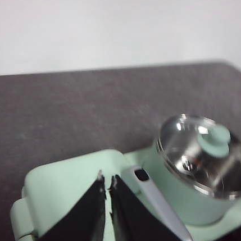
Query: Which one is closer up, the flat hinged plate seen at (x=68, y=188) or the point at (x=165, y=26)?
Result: The flat hinged plate seen at (x=68, y=188) is closer.
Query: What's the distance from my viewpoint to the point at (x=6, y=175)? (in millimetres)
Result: I'd say 443mm.
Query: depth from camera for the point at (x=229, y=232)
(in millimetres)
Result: Depth: 402mm.
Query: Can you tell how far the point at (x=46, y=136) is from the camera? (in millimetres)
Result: 535mm, roughly.
